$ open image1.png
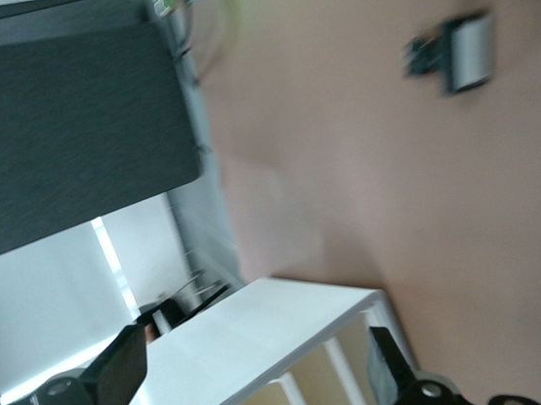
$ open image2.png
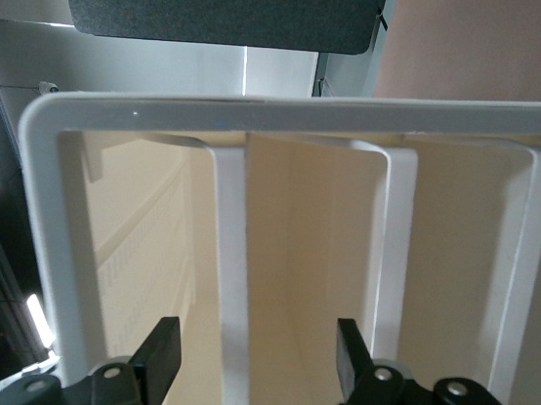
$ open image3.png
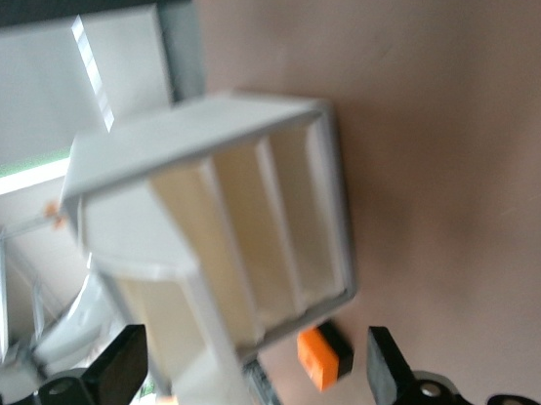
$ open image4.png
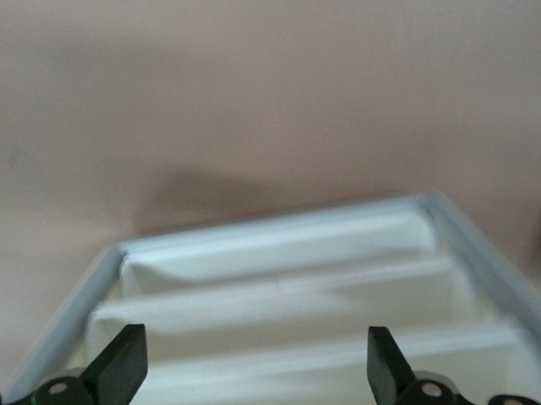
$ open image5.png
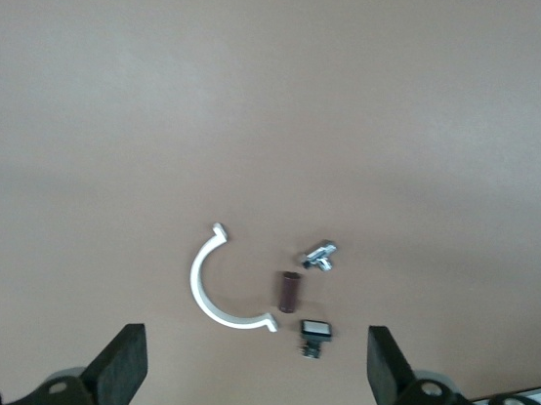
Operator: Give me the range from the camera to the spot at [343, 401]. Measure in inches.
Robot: 26.1 in
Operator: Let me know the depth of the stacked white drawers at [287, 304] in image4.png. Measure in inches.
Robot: 9.8 in
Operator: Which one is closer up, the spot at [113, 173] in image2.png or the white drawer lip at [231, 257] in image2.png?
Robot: the white drawer lip at [231, 257] in image2.png
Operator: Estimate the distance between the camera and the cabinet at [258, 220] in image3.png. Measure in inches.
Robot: 17.6 in
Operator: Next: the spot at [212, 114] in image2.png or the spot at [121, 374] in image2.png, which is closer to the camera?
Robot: the spot at [121, 374] in image2.png
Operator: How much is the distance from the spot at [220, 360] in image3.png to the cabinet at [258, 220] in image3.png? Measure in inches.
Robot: 7.7 in
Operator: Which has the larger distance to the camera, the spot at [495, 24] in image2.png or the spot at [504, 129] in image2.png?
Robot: the spot at [495, 24] in image2.png
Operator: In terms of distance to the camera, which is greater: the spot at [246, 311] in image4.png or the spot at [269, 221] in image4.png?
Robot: the spot at [269, 221] in image4.png
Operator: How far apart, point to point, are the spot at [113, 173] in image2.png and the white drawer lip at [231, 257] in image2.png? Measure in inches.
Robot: 3.3 in
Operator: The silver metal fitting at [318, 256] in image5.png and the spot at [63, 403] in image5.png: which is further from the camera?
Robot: the silver metal fitting at [318, 256] in image5.png
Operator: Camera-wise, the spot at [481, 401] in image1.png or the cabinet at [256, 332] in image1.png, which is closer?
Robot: the spot at [481, 401] in image1.png
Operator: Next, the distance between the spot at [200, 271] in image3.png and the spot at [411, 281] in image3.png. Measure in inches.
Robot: 10.3 in
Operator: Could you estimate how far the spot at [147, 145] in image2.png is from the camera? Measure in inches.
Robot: 10.7 in
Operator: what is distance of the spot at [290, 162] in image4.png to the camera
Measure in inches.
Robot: 12.1 in
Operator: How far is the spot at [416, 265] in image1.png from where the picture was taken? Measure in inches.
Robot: 15.7 in
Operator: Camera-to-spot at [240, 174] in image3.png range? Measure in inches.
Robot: 16.4 in
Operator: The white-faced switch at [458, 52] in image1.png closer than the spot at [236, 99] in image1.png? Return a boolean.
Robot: true
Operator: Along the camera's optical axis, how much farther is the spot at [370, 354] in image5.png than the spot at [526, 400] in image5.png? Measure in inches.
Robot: 2.2 in
